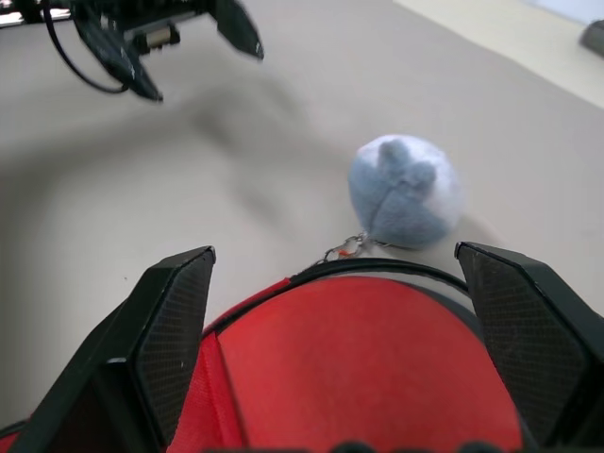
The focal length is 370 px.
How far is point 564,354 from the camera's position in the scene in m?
0.063

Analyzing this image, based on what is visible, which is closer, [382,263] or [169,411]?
[169,411]

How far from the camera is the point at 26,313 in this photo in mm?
236

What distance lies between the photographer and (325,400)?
176 millimetres

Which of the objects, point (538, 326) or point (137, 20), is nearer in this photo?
point (538, 326)

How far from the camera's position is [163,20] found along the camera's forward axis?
0.840 ft

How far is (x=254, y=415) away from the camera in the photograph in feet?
0.570

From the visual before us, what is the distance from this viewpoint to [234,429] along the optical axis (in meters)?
0.170

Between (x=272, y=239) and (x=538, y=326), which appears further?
(x=272, y=239)

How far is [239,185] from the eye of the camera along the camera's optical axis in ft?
1.028

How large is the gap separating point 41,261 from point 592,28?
762 mm

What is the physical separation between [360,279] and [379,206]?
48 millimetres

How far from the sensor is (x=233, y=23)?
0.804ft

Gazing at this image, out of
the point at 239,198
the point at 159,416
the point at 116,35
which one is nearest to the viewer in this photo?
the point at 159,416

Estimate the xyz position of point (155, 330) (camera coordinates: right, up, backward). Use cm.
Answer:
(-2.5, -1.8, -6.5)

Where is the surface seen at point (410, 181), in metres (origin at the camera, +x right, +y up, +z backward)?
(0.067, 0.027, -0.220)

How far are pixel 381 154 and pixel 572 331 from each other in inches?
6.81

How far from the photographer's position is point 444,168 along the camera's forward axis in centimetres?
22.7

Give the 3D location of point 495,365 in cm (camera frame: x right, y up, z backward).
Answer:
(4.6, -3.2, -8.5)

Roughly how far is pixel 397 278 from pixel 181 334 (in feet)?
0.634

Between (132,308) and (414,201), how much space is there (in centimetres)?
18.9

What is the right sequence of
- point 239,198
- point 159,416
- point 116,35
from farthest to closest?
1. point 239,198
2. point 116,35
3. point 159,416

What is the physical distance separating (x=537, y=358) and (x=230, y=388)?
0.147m
